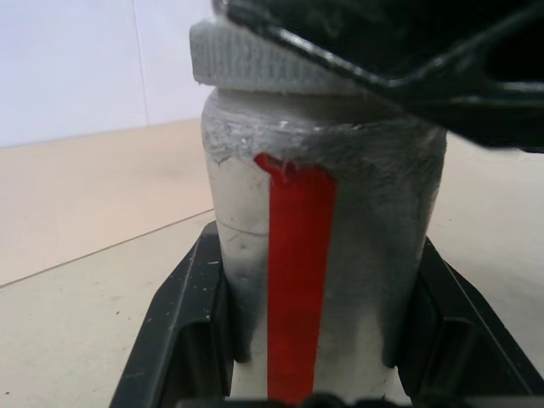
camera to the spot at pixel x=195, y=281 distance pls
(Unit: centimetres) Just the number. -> 6.5
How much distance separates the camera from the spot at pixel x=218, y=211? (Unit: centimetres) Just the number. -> 6.2
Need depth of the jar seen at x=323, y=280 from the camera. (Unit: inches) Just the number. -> 2.3
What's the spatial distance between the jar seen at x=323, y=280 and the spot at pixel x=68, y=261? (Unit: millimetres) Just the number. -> 238
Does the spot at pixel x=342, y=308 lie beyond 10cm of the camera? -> no
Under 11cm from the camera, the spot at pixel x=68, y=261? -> no
